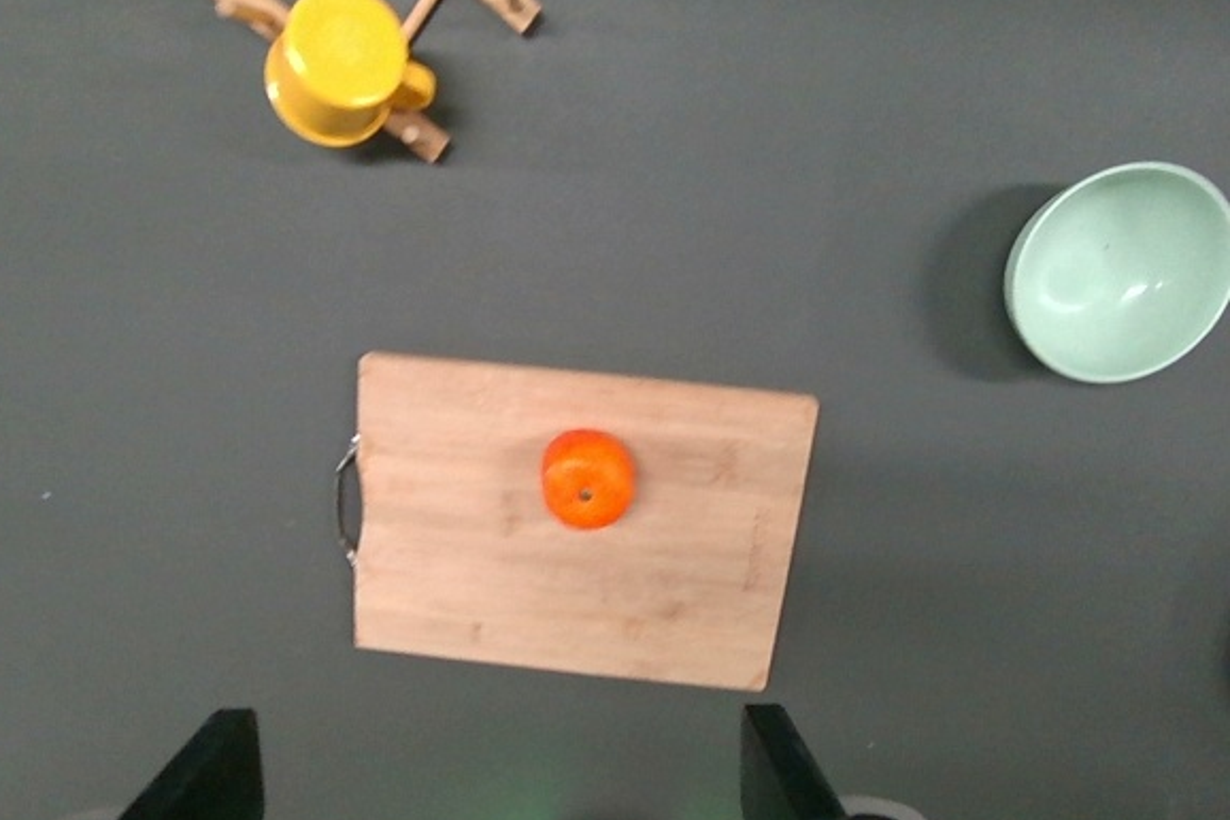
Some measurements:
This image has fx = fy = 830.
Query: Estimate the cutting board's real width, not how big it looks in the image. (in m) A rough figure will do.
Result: 0.32 m.
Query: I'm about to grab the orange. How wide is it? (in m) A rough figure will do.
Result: 0.06 m.
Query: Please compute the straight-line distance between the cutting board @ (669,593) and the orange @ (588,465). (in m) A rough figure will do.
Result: 0.14 m.
